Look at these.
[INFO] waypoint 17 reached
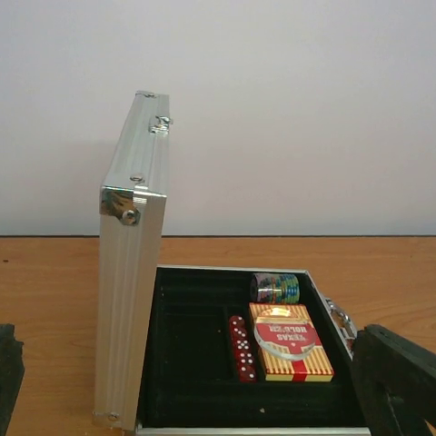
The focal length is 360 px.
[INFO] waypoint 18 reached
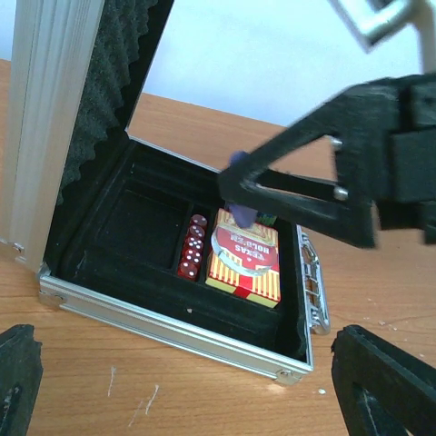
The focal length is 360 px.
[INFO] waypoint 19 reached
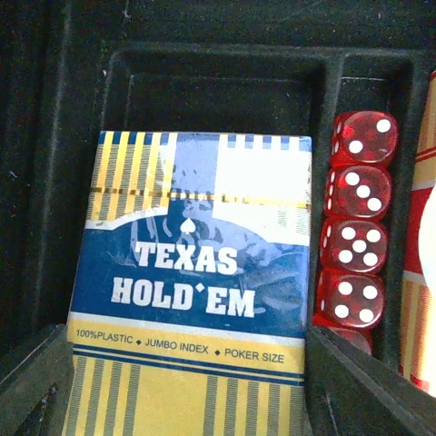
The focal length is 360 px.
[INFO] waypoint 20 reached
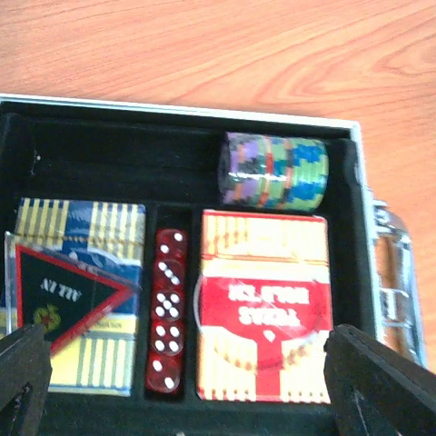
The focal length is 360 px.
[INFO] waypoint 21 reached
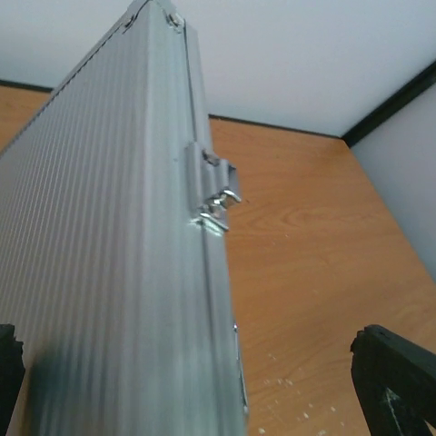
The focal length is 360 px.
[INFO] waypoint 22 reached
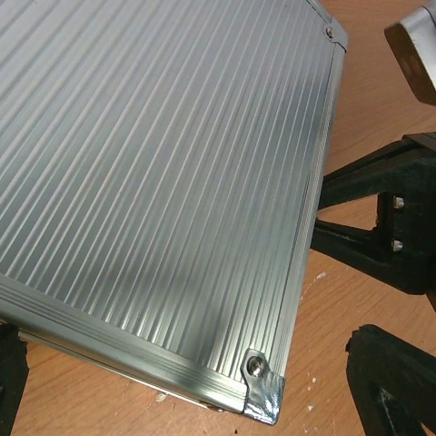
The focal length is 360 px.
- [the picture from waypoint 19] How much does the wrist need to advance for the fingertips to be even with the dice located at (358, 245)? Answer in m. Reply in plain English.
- Along the tool axis, the dice located at (358, 245) sits beyond the tool tip by 0.020 meters.
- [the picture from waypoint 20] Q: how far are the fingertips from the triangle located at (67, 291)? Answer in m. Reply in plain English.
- The gap from the gripper tips to the triangle located at (67, 291) is around 0.091 meters.
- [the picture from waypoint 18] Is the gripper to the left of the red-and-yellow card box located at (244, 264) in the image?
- yep
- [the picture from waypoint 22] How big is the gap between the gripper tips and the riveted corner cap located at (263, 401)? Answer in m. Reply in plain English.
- Measured at the fingertips, my distance to the riveted corner cap located at (263, 401) is 0.034 meters.
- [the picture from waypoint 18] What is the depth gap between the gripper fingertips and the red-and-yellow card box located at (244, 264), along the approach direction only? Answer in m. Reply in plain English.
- The forward distance from the fingertips along the gripper's pointing direction to the red-and-yellow card box located at (244, 264) is 0.193 meters.
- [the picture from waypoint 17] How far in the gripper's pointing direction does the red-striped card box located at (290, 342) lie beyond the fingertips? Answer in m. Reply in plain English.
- Measured along the approach axis, the fingertips are short of the red-striped card box located at (290, 342) by 0.197 meters.
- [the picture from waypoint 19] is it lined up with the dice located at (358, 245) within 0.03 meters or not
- nope
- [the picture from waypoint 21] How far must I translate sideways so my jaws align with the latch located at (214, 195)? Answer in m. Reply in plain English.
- Laterally, the latch located at (214, 195) lies away from the gripper tips by 0.007 meters right.
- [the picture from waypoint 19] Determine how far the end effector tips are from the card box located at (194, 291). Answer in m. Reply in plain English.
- The distance separating the card box located at (194, 291) from the fingertips is 0.016 meters.
